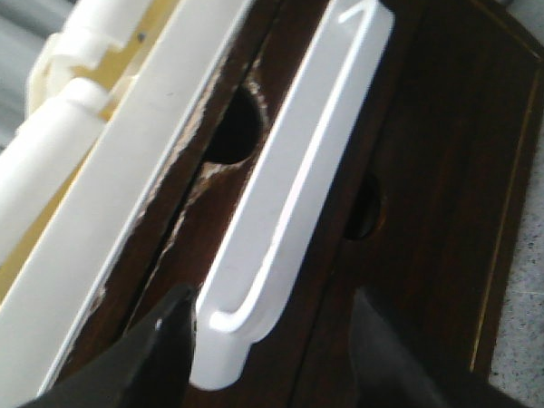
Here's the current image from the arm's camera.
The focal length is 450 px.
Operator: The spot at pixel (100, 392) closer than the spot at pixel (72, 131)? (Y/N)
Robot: Y.
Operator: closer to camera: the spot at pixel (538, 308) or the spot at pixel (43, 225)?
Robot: The spot at pixel (43, 225).
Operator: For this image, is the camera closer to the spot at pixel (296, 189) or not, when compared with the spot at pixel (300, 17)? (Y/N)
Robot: Y.
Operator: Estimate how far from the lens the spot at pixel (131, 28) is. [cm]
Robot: 19.8 centimetres.
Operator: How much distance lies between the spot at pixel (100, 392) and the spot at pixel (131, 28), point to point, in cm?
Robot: 17.1 centimetres.
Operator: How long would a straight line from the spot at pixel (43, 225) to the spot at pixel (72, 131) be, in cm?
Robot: 3.9 centimetres.
